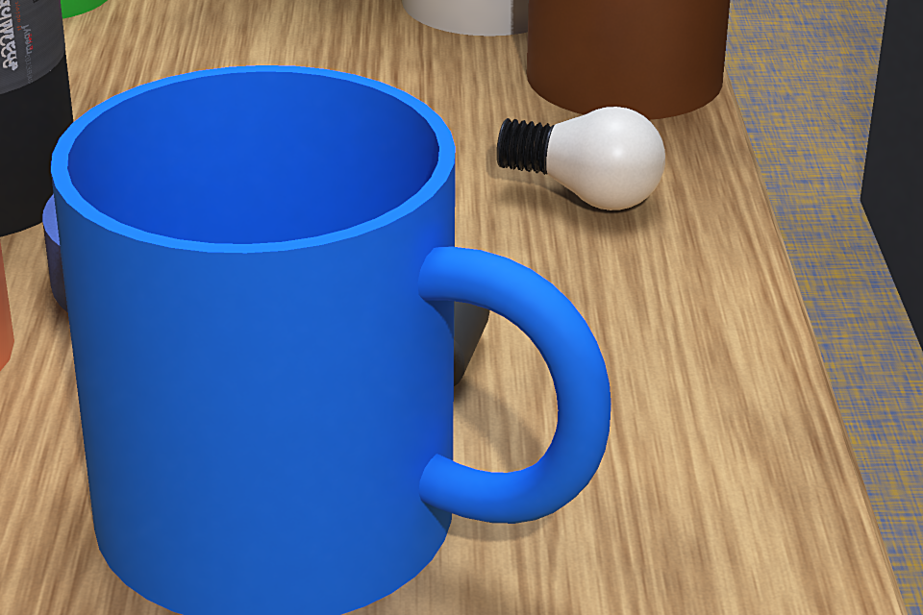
depth of the mug at (291, 352) ... 33.8 cm.
depth reading for the bulb at (589, 155) ... 49.6 cm.
the surface at (201, 597) depth (from camera) ... 36.9 cm.
est. distance the surface at (46, 297) to the bulb at (589, 155) ... 14.3 cm.
